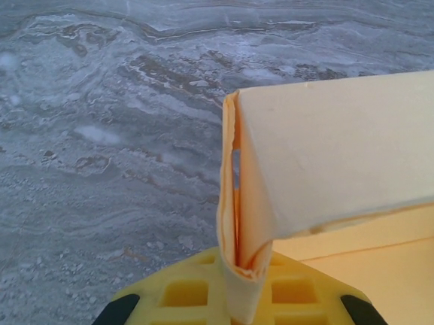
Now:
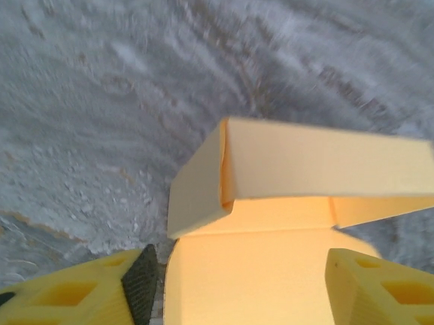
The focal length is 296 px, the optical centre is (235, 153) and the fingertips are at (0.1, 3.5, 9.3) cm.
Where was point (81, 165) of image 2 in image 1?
[78, 263]
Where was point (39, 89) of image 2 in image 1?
[11, 201]
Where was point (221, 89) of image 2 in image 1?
[203, 126]
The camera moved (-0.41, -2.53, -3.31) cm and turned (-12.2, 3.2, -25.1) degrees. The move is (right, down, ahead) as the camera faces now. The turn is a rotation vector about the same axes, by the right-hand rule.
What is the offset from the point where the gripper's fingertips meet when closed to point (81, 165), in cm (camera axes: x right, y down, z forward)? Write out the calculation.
In image 1: (78, 263)
Lens distortion: small
With the camera's turn undone = (78, 263) rotated by (12.2, -3.2, 25.1) degrees = (43, 121)
Disparity in y = 121 - 165 = -44 px
Pixels from centre = 121 - 153 = -32 px
Depth = (focal length * move down - pixels from centre * move ahead) / disparity = (296 * (-2.53) - (-32) * (-3.31)) / (-44) = (-748.88 - 105.92) / (-44) = -854.8 / (-44) = 19.4 cm
Right of the camera = (x - centre x) * depth / focal length = (81 - 235) * 19.4 / 296 = -10.1 cm
Down from the camera = (y - centre y) * depth / focal length = (165 - 153) * 19.4 / 296 = 0.8 cm
From the fingertips = (right, down, depth) - fingertips = (-10.1, 0.8, 19.4) - (0.1, 3.5, 9.3) = (-10.2, -2.7, 10.1) cm
Between the fingers? no
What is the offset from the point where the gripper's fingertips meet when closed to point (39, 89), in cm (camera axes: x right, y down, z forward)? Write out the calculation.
In image 1: (11, 201)
Lens distortion: small
With the camera's turn undone = (11, 201) rotated by (12.2, -3.2, 25.1) degrees = (-7, 30)
Disparity in y = 30 - 89 = -59 px
Pixels from centre = 30 - 153 = -123 px
Depth = (focal length * move down - pixels from centre * move ahead) / disparity = (296 * (-2.53) - (-123) * (-3.31)) / (-59) = (-748.88 - 407.13) / (-59) = -1156.01 / (-59) = 19.6 cm
Right of the camera: about -13.1 cm
Down from the camera: about -4.4 cm
From the fingertips = (right, down, depth) - fingertips = (-13.1, -4.4, 19.6) - (0.1, 3.5, 9.3) = (-13.2, -7.9, 10.3) cm
Between the fingers? no
